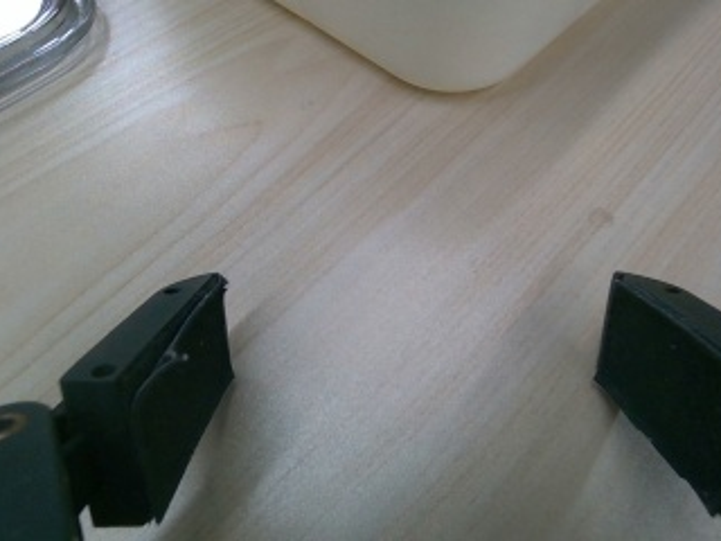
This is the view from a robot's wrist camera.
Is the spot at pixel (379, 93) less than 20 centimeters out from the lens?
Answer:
Yes.
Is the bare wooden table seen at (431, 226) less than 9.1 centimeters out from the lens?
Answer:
No.
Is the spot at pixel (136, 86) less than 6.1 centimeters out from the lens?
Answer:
No.
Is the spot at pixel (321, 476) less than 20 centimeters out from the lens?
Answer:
Yes.
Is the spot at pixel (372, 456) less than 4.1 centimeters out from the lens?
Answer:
No.
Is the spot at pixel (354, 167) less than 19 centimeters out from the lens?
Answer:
Yes.
